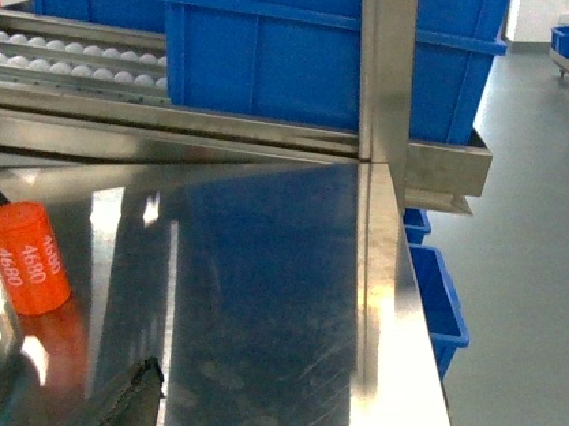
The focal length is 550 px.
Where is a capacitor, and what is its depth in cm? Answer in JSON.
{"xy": [26, 260], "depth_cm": 42.0}
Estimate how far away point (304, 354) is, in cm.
40.9
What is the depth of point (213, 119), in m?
0.764
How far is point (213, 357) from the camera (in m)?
0.406
